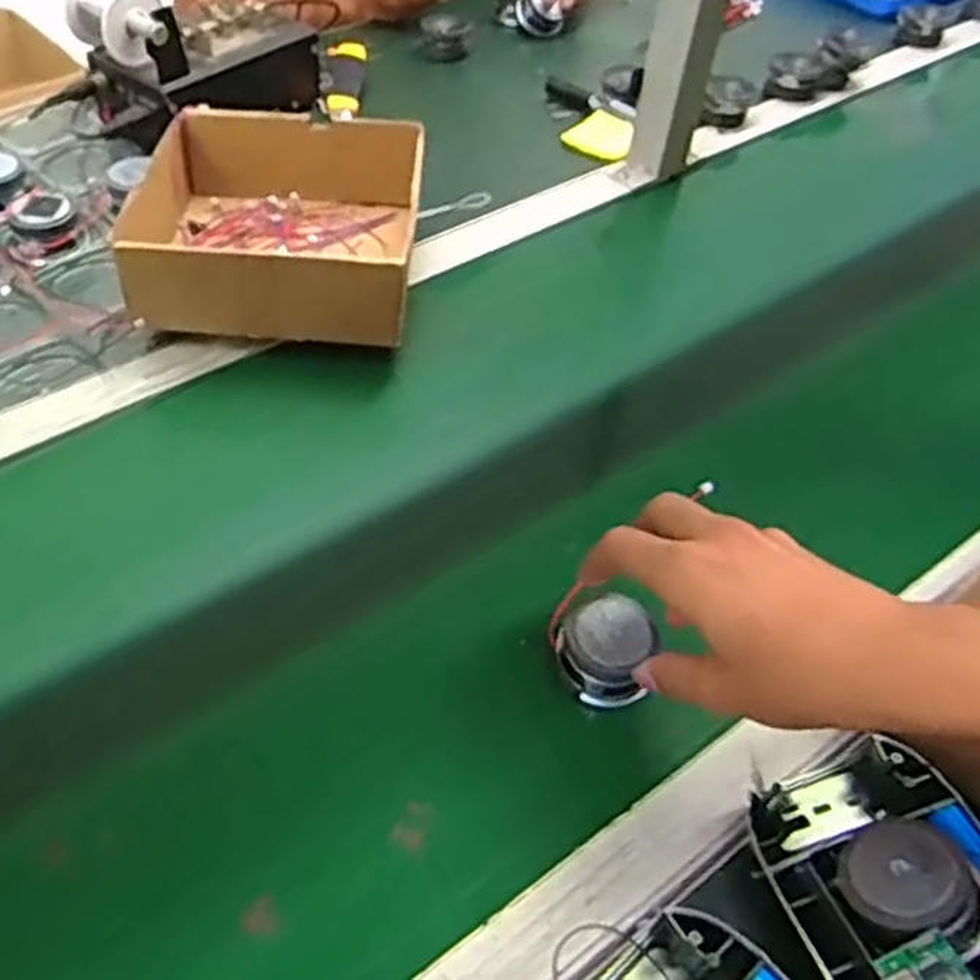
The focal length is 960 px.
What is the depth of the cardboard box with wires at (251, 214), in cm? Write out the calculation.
Edge pixels: (114, 228), (416, 228)
Real size ≈ 22.8 cm
Apparent size = 416 - 114 = 302 px
Distance from the camera = focal length * real size / apparent size = 960 * 22.8 / 302 = 72.5 cm
